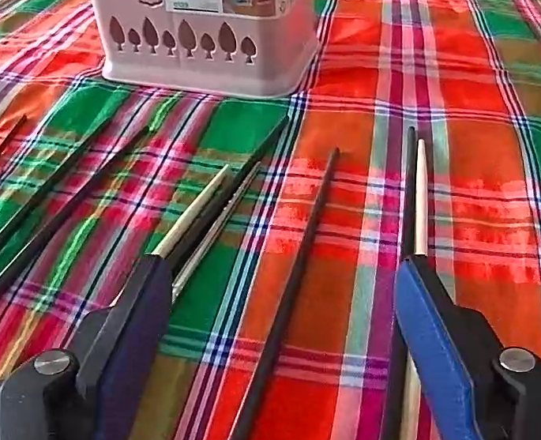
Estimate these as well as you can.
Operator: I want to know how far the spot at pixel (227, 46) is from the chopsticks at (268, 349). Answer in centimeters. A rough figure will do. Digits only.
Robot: 19
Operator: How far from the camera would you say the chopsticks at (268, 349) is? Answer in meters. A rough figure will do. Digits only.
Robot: 0.18
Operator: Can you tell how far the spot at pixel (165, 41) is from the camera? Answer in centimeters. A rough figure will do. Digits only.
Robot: 30
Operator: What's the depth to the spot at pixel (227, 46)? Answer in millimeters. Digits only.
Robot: 287
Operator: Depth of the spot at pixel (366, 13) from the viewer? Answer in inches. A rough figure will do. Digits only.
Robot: 15
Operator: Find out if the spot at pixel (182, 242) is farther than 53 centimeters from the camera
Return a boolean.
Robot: False
